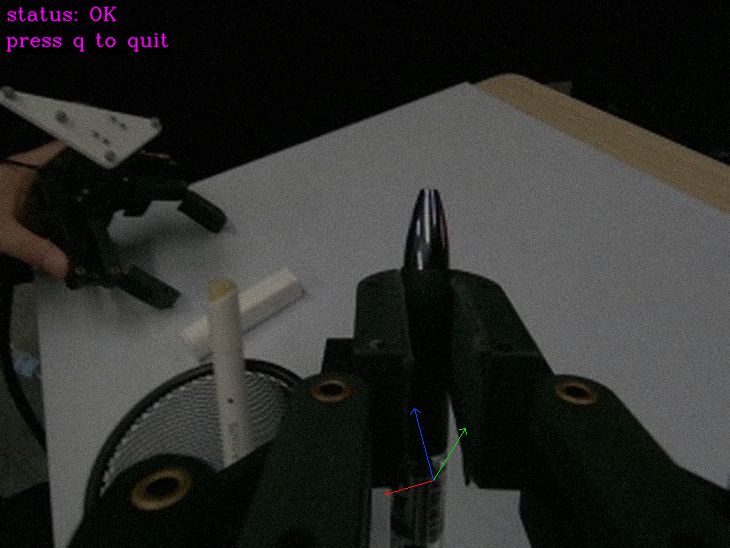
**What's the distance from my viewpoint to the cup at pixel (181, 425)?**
Roughly 21.8 cm.

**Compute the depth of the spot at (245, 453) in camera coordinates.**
Roughly 20.7 cm.

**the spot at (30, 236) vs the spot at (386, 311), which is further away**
The spot at (30, 236).

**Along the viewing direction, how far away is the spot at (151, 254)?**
Roughly 43.3 cm.

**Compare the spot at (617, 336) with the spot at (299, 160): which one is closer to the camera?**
The spot at (617, 336).

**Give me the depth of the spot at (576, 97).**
Roughly 162.9 cm.

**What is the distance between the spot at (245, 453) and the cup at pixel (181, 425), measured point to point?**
Roughly 3.3 cm.

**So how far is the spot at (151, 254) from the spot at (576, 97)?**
Roughly 159.5 cm.

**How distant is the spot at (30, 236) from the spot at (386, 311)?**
Roughly 34.7 cm.

